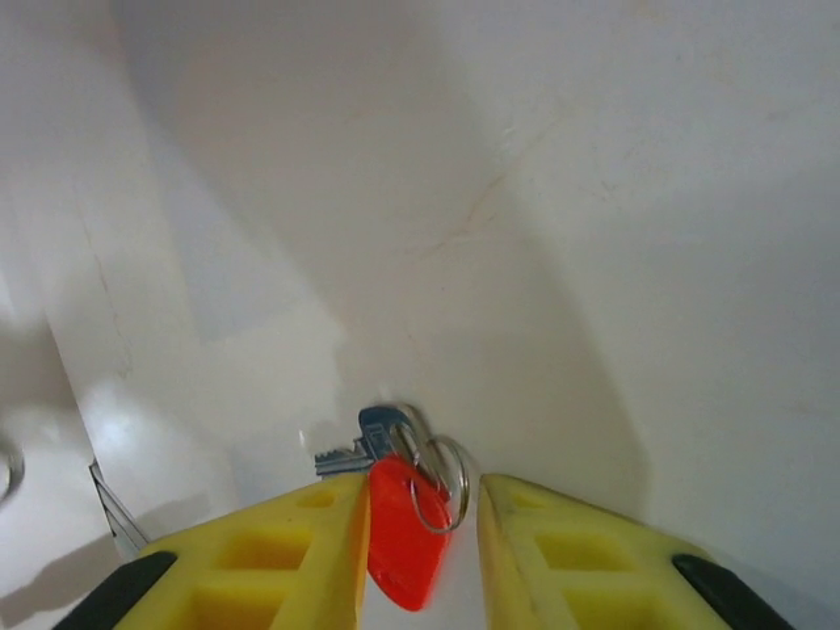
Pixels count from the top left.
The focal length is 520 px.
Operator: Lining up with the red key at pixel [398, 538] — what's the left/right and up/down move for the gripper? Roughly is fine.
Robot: Lining up the fingers on the red key at pixel [398, 538] means moving them 0.01 m left and 0.02 m down.
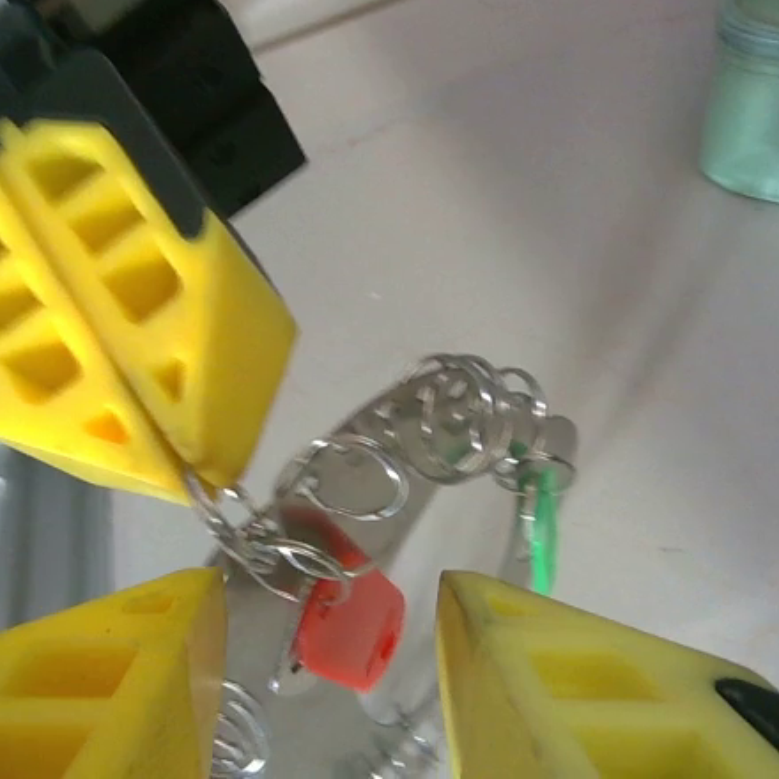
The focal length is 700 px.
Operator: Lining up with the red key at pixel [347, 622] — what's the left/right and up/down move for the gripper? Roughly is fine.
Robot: Lining up the fingers on the red key at pixel [347, 622] means moving them 0.00 m right and 0.02 m down.
